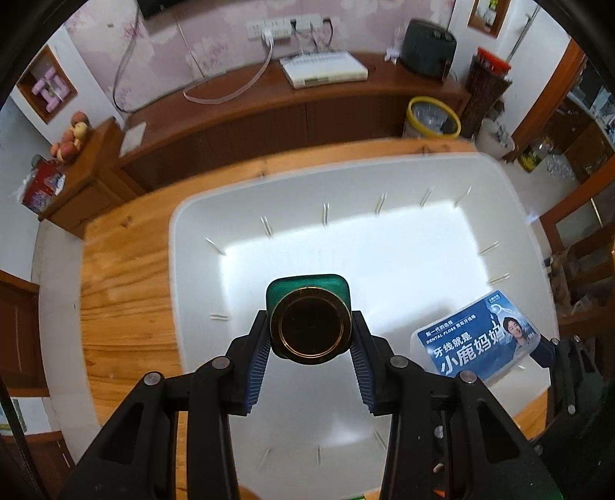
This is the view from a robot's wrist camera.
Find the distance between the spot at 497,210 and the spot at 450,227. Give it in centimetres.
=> Best guess: 6.3 cm.
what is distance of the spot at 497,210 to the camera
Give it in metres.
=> About 0.190 m.
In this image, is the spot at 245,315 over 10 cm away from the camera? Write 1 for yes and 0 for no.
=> 1
